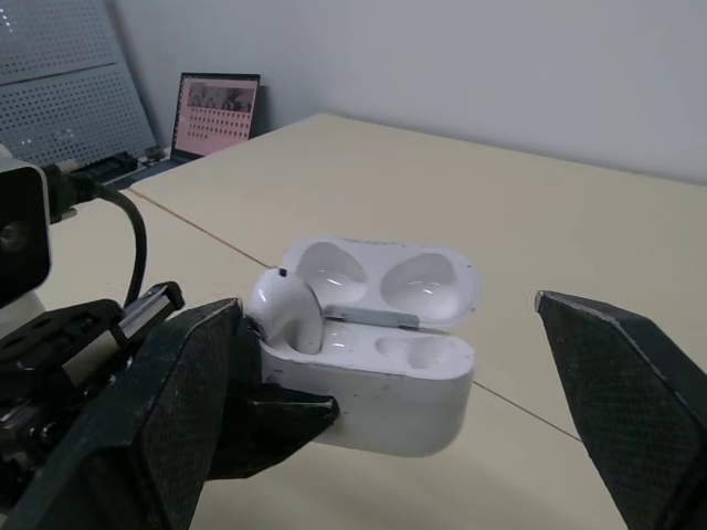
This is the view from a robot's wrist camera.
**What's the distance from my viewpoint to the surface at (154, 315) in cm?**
15.7 centimetres.

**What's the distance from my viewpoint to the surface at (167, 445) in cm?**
6.4 centimetres.

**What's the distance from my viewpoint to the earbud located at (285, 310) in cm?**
10.9 centimetres.

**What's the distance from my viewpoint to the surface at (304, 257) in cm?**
11.9 centimetres.

